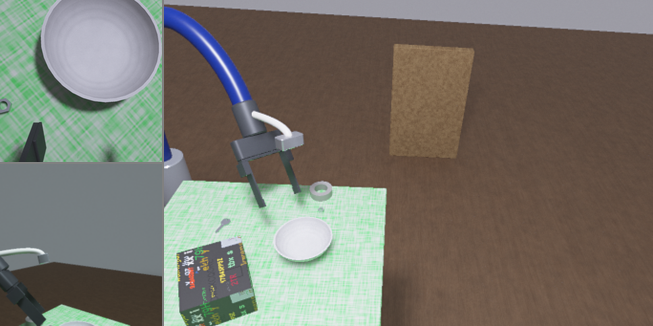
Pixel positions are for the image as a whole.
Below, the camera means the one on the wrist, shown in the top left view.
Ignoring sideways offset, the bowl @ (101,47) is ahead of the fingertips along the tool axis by 4.4 inches.
